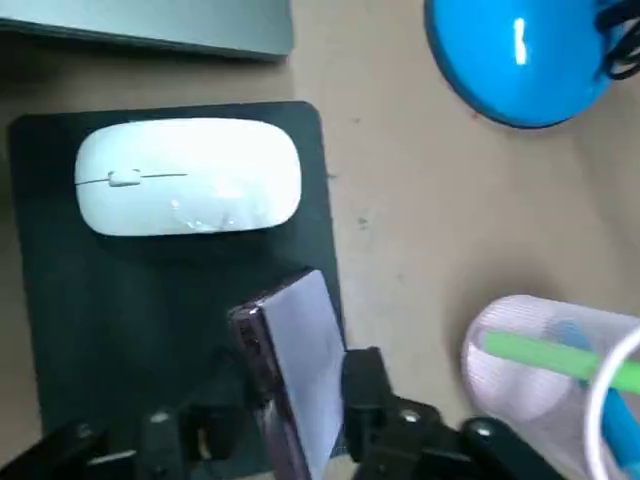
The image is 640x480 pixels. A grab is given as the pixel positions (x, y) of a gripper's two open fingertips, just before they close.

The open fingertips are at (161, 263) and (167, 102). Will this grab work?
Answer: Yes

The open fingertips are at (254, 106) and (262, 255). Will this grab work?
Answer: Yes

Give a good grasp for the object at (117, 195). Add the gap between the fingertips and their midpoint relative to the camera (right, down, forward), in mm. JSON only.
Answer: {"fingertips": [[190, 109], [198, 256]], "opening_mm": 79, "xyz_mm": [-69, -33, 207]}

